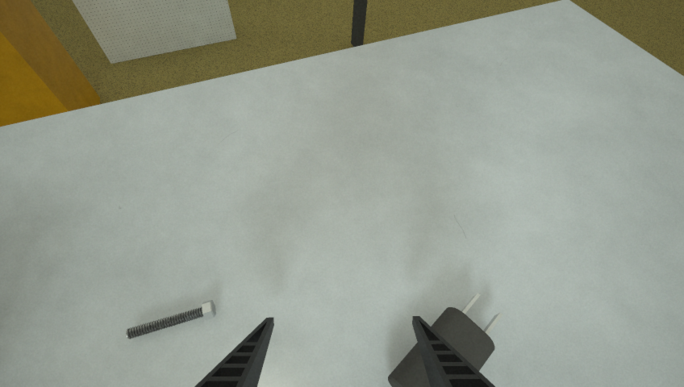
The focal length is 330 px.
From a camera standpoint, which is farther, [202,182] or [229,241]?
[202,182]

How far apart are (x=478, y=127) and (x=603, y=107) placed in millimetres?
108

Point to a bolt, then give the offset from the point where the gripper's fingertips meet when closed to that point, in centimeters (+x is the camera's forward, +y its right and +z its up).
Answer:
[173,320], offset (0.4, -7.9, -0.1)

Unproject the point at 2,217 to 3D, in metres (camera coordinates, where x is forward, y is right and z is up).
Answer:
(0.188, -0.192, -0.013)

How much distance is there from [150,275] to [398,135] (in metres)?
0.174

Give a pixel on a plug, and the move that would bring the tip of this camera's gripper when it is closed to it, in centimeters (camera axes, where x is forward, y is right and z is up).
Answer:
(457, 337), offset (-0.5, 5.1, -0.5)

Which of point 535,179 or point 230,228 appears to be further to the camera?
point 535,179

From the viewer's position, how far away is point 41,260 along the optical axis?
176 millimetres

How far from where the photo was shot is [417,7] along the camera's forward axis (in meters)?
2.059

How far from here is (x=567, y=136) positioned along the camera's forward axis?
241mm

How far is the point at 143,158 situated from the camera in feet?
0.706

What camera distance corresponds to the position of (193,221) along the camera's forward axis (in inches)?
7.55

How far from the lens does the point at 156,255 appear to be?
0.589 ft

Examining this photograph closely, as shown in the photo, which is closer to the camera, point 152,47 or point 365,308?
point 365,308

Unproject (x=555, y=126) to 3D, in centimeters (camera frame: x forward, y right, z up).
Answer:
(24.6, 15.8, 4.9)

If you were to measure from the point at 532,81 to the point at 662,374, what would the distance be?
0.213 metres

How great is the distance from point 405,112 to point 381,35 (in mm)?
1840

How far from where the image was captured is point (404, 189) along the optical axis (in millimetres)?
210

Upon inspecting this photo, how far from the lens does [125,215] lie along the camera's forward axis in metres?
0.192
